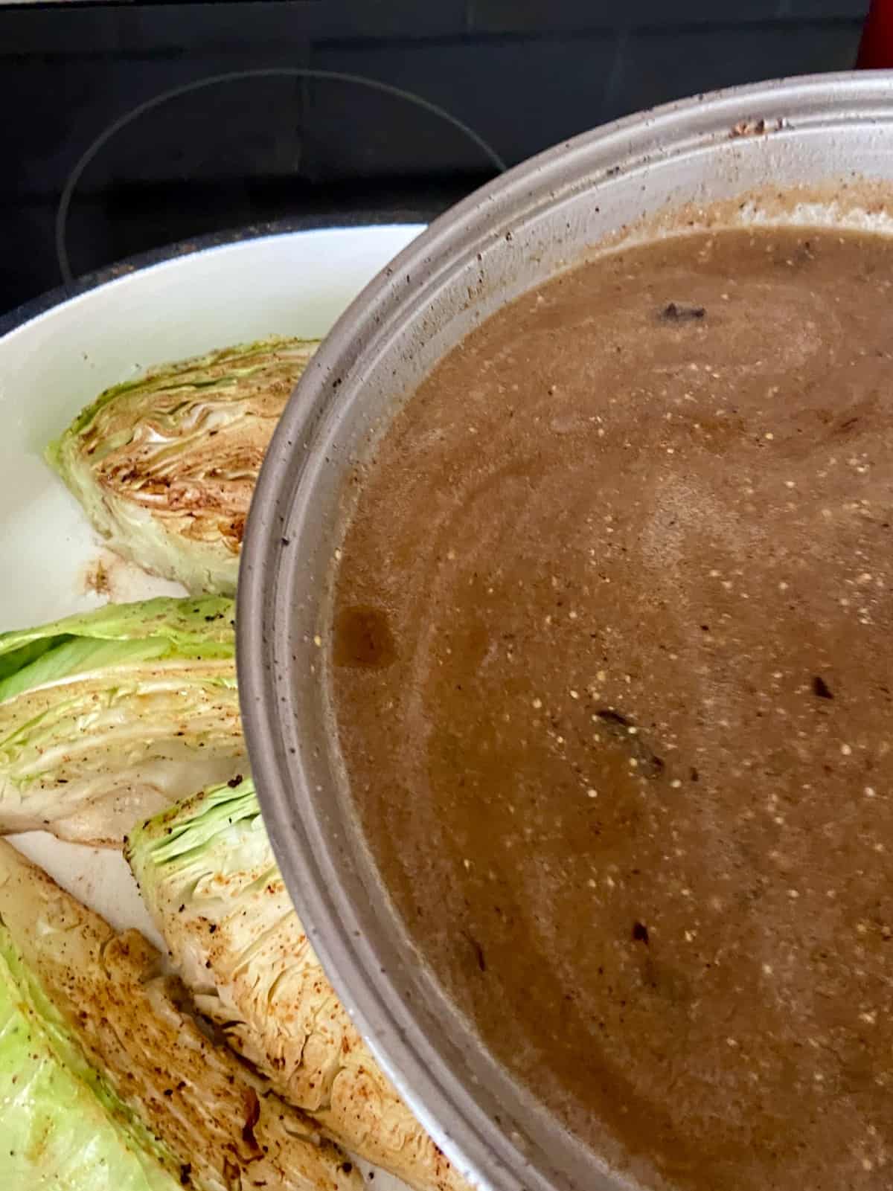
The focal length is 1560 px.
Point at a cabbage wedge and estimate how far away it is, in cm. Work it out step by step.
Pixel: (180, 457)
Edge pixels: (113, 548), (271, 338)
Span in pixels = sqrt((271 - 113)^2 + (548 - 338)^2) = 263 px
Real span: about 8.0 cm
Depth = focal length * real span / span in pixels = 1560 * 8.0 / 263 = 47.5 cm
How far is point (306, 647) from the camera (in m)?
0.36
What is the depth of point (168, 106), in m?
0.51
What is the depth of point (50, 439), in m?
0.48
